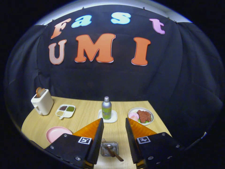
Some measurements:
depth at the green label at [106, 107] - 42.2cm
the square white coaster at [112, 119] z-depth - 48.0cm
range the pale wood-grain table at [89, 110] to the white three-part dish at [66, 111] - 19.8cm
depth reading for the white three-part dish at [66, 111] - 50.3cm
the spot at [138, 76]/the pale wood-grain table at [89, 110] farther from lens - The spot at [138, 76]
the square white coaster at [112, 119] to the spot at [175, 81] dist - 71.8cm
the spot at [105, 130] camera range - 38.2cm
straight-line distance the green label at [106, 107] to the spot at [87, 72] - 43.7cm
